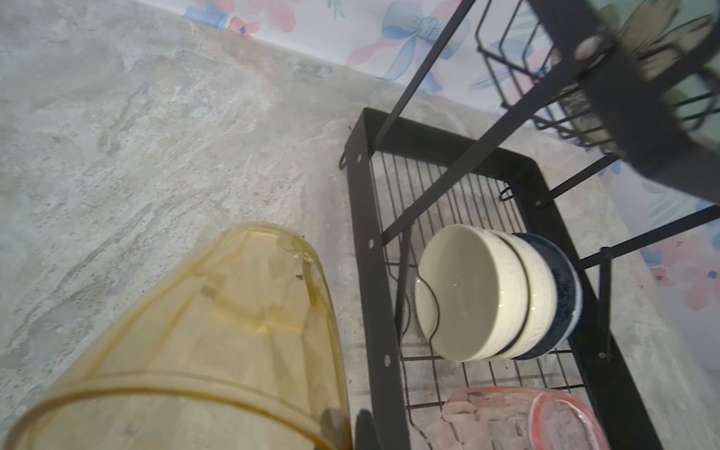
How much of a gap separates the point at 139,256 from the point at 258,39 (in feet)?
1.143

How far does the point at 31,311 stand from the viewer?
0.201 m

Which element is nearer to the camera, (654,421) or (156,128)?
(156,128)

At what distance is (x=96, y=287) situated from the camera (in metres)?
0.225

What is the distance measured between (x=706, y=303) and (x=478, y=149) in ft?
2.262

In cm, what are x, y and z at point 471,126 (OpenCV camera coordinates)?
(19.6, -16.0, 57.7)

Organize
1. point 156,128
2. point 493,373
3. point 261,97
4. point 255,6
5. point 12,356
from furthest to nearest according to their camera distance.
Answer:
point 255,6 > point 261,97 > point 493,373 > point 156,128 > point 12,356

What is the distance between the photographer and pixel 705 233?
58.9 centimetres

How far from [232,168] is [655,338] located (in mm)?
670

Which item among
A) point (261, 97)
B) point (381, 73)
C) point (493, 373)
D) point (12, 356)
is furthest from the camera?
point (381, 73)

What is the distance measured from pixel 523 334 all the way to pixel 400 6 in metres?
0.444

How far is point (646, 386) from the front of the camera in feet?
1.454

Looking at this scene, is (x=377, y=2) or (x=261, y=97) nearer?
(x=261, y=97)

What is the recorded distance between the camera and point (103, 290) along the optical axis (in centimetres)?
22.5

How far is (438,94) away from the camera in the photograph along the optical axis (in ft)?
1.958

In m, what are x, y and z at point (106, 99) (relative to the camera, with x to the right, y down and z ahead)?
(-0.250, -0.115, 0.304)

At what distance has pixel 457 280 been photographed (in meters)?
0.294

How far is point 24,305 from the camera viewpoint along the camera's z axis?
0.202 m

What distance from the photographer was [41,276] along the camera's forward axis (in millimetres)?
213

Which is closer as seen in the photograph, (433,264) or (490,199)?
(433,264)

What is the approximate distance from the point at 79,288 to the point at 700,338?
89.9cm

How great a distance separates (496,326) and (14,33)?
50.0 centimetres

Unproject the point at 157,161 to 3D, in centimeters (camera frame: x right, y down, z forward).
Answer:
(-19.5, -5.6, 29.5)
